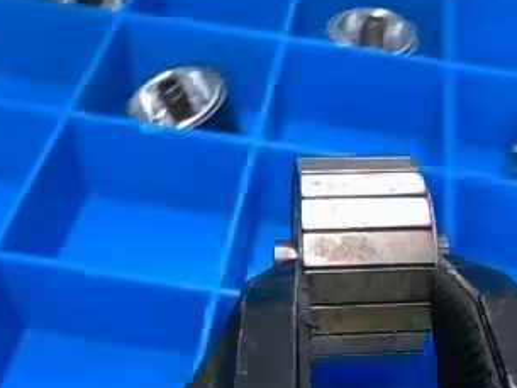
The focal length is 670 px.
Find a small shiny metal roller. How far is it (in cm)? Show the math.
Position in the image: (382, 29)
Opposite edges: (330, 21), (417, 35)
Span in the image = √((417 - 330)² + (35 - 21)²) = 88 px
Real span ≈ 2.9 cm
Distance from the camera = focal length × real span / span in the image = 670 × 2.9 / 88 = 22.1 cm
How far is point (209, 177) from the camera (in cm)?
18.1
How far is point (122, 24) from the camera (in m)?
0.197
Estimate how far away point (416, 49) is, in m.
0.222
